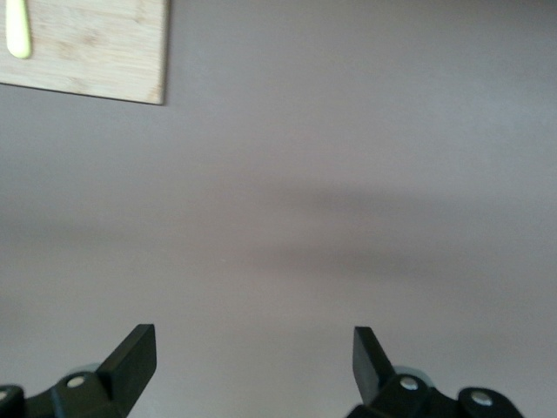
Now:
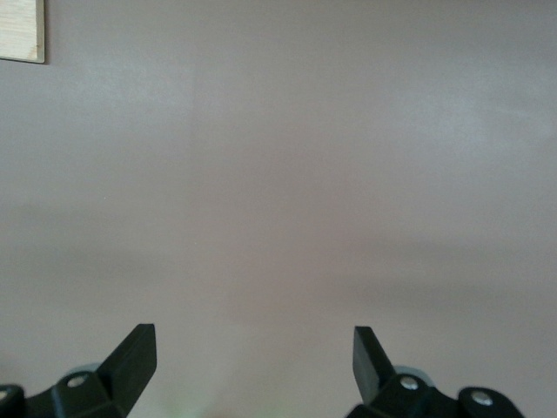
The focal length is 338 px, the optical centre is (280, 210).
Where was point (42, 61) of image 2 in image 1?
[160, 102]
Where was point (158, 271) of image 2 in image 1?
[280, 337]
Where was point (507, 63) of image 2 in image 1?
out of view
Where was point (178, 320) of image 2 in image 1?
[297, 386]
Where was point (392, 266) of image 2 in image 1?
[530, 327]
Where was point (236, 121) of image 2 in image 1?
[385, 176]
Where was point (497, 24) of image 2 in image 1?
out of view
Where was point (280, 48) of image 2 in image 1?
[445, 95]
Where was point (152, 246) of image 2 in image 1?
[276, 311]
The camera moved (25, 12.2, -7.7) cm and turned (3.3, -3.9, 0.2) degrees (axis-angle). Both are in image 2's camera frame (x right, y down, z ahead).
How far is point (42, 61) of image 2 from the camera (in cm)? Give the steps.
Match in image 1: (160, 102)
Lens distortion: small
With the camera's turn undone = (160, 102) rotated by (-3.3, 3.9, -0.2) degrees = (187, 125)
Shift in x = 187 − 42 = 145 px
Pixels from centre = 187 − 280 = -93 px
Depth = (focal length × move right − pixels from centre × move ahead) / shift = (338 × 25 − (-93) × (-7.7)) / 145 = (8450 − 716.1) / 145 = 7733.9 / 145 = 53.3 cm
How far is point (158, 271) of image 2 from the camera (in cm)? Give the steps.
Match in image 1: (280, 337)
Lens distortion: small
With the camera's turn undone = (280, 337) rotated by (-3.3, 3.9, -0.2) degrees = (304, 360)
Shift in x = 304 − 158 = 146 px
Pixels from centre = 304 − 280 = 24 px
Depth = (focal length × move right − pixels from centre × move ahead) / shift = (338 × 25 − 24 × (-7.7)) / 146 = (8450 − (-184.8)) / 146 = 8634.8 / 146 = 59.1 cm
